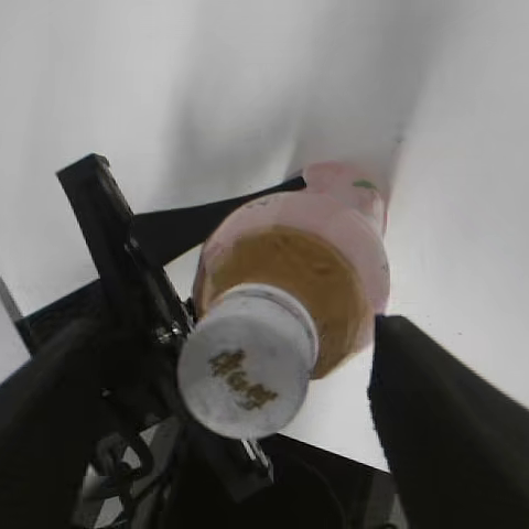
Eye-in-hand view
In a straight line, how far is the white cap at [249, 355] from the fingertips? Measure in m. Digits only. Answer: 0.004
